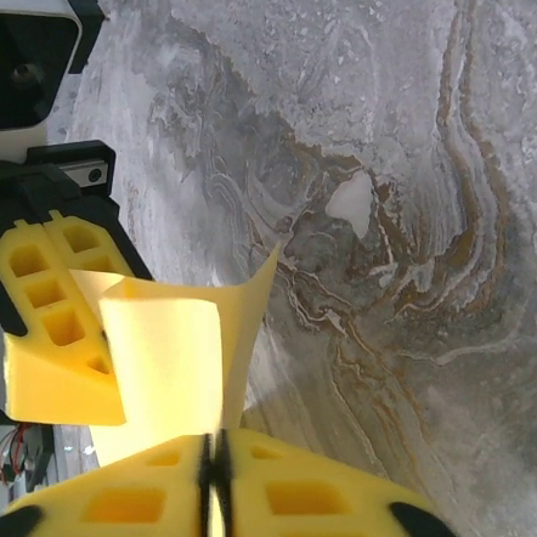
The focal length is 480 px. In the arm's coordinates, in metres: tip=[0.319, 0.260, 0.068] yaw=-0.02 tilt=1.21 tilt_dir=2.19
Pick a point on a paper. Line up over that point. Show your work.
Paper: at (180, 339)
Spot straight below the gripper: (400, 455)
Offset right in the picture ≈ -0.006 m
Offset up in the picture ≈ 0.024 m
Picture right, in the arm's axes = (cos(yaw), sin(yaw)) = (cos(-0.02), sin(-0.02)) = (1.000, -0.020)
Picture up, in the arm's axes = (-sin(yaw), cos(yaw)) = (0.020, 1.000)
Move = offset right × picture right + offset up × picture up = -0.006 × (1.000, -0.020) + 0.024 × (0.020, 1.000) = (-0.006, 0.024) m
Target = tip + move = (0.319, 0.260) + (-0.006, 0.024) = (0.313, 0.284) m
Distance to move = √((-0.006)² + 0.024²) = 0.025 m
Already lined up (within 0.02 m)? 0.025 ≥ 0.02, so no
